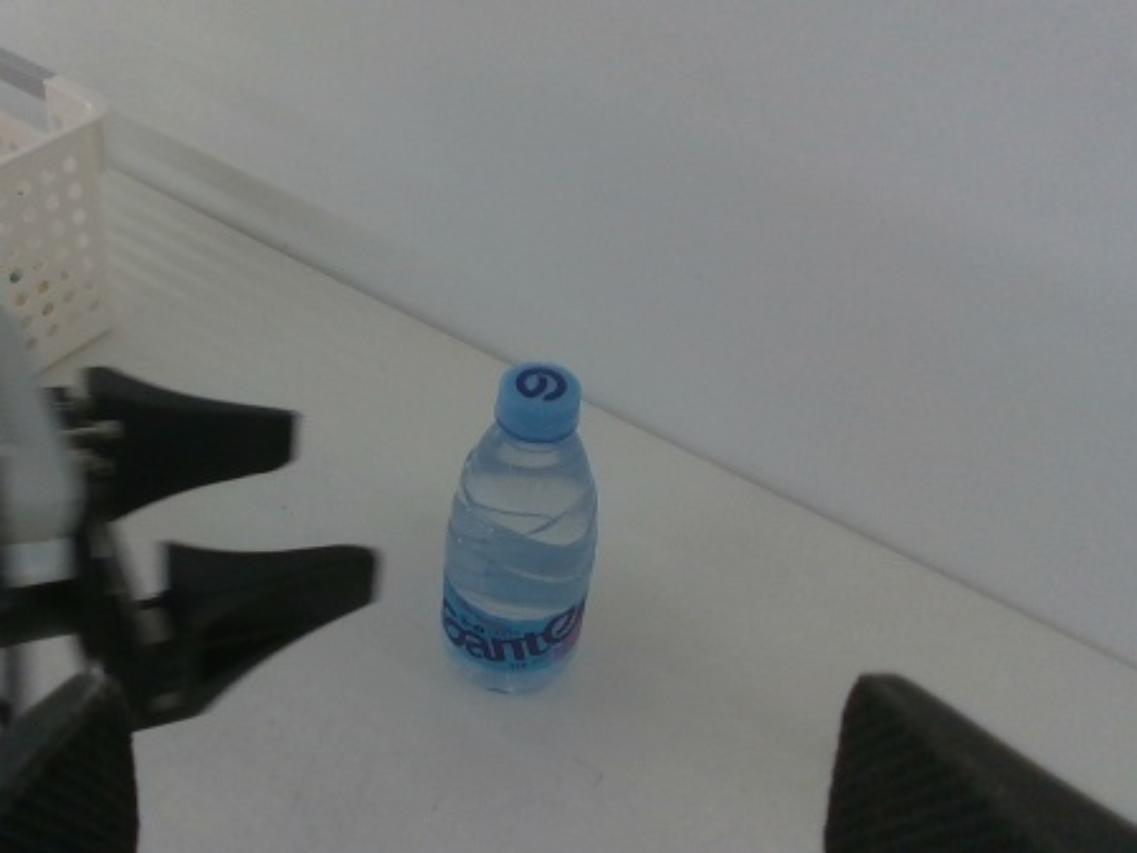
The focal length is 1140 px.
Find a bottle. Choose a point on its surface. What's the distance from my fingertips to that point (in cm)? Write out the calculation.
Where the fingertips would meet: at (487, 759), depth ≈ 11.9 cm
Bottle: at (522, 542), depth ≈ 45.0 cm
Forward = object depth − fingertip depth = 45.0 − 11.9 = 33.1 cm
Right of the fingertips ≈ 3.2 cm
Down from the fingertips ≈ 0.3 cm
Distance = √(forward² + right² + down²) = √(33.1² + 3.2² + 0.3²) = 33.3 cm
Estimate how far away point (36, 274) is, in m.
0.624
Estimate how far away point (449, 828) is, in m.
0.481
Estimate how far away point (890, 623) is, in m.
0.576
